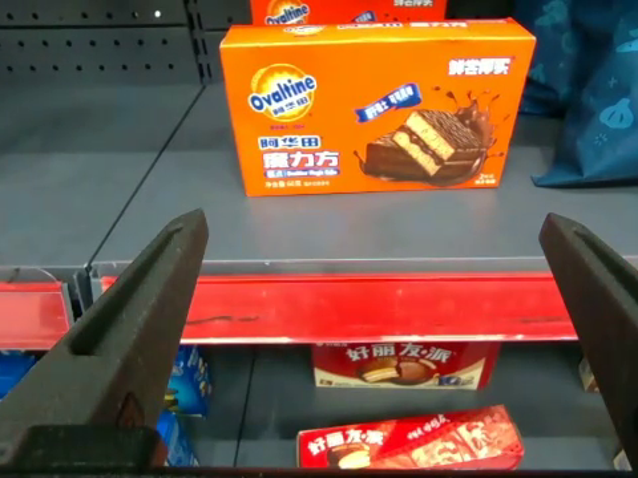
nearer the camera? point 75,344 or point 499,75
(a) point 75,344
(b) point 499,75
a
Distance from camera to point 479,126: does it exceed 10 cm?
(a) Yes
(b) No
a
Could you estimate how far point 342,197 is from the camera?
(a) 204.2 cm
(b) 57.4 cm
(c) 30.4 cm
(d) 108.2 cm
c
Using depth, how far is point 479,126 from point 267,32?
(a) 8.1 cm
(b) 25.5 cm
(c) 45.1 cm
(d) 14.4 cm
d
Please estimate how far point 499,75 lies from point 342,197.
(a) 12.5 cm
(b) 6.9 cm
a
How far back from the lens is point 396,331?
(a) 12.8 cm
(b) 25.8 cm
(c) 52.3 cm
b
